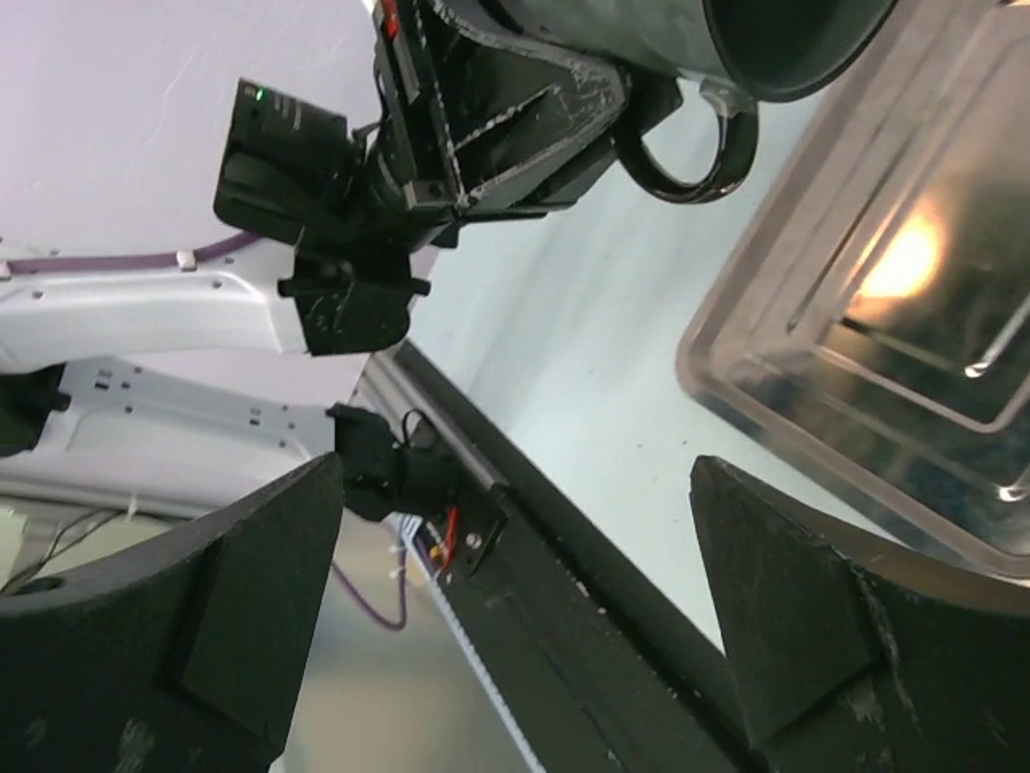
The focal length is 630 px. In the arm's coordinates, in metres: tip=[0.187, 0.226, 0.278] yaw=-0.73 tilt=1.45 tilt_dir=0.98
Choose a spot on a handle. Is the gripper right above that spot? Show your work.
Handle: at (734, 108)
Going straight down, the gripper lands at: (932, 594)
Gap right in the picture ≈ 0.061 m, ignoring height (the point only appears left of the landing spot because of the viewpoint)
Gap up in the picture ≈ 0.086 m
Picture right, in the arm's axes = (cos(yaw), sin(yaw)) = (cos(-0.73), sin(-0.73)) = (0.745, -0.667)
Picture up, in the arm's axes = (-sin(yaw), cos(yaw)) = (0.667, 0.745)
Move = gap right × picture right + gap up × picture up = 0.061 × (0.745, -0.667) + 0.086 × (0.667, 0.745) = (0.103, 0.023) m
Target = tip + move = (0.187, 0.226) + (0.103, 0.023) = (0.290, 0.249) m
Length of the move = √(0.103² + 0.023²) = 0.106 m
Lined up (within 0.02 m)? 0.106 ≥ 0.02, so no
